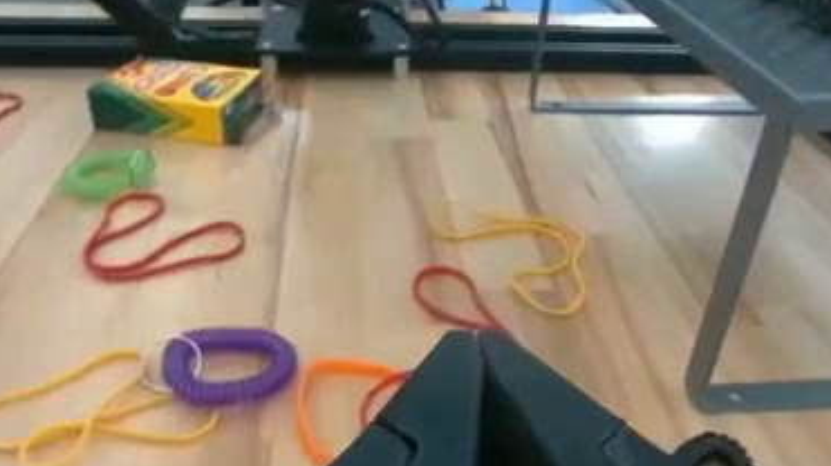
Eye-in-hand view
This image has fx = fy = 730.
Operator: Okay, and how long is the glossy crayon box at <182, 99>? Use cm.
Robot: 11.1
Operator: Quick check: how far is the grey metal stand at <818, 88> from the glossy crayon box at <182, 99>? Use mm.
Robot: 378
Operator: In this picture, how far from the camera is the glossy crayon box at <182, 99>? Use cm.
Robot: 47.6
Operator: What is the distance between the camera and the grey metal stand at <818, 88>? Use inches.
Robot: 9.0
